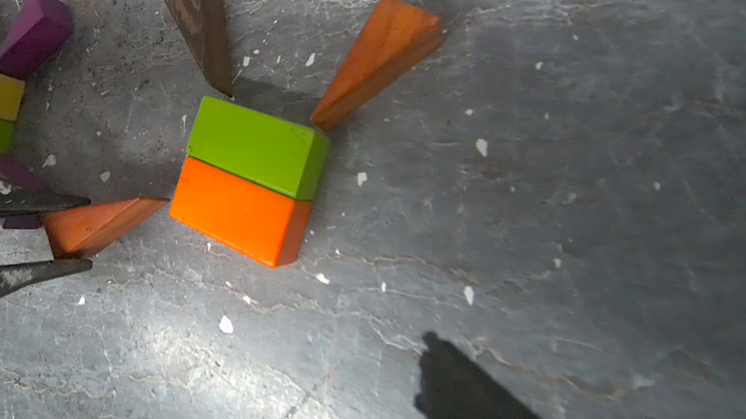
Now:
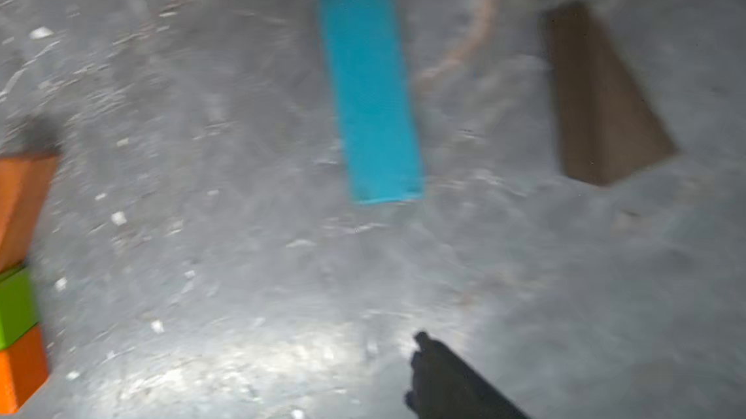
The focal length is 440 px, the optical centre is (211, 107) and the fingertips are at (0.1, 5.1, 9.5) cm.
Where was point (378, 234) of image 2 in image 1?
out of view
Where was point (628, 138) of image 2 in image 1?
out of view
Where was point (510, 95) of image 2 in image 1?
out of view
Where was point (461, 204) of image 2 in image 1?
out of view
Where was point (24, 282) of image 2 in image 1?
[325, 151]
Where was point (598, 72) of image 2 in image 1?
out of view
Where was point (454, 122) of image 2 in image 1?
out of view
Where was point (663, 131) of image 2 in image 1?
out of view
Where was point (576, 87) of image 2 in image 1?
out of view
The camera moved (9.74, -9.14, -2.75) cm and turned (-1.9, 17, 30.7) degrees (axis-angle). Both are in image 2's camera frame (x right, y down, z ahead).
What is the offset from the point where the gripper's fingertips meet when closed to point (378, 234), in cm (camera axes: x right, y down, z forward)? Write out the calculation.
In image 1: out of view, so can't triangulate
Depth by eye ≈ 20.6 cm
Right of the camera ≈ 7.9 cm
Down from the camera ≈ 5.6 cm
Offset = (right, down, depth) − fingertips = (7.9, 5.6, 20.6) − (0.1, 5.1, 9.5) = (7.8, 0.5, 11.1) cm
Between the fingers? no
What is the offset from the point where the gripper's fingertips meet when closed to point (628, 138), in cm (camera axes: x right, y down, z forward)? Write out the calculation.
In image 1: out of view, so can't triangulate
Depth by eye ≈ 15.7 cm
Right of the camera ≈ 15.0 cm
Down from the camera ≈ 1.0 cm
Offset = (right, down, depth) − fingertips = (15.0, 1.0, 15.7) − (0.1, 5.1, 9.5) = (14.9, -4.1, 6.2) cm
Between the fingers? no
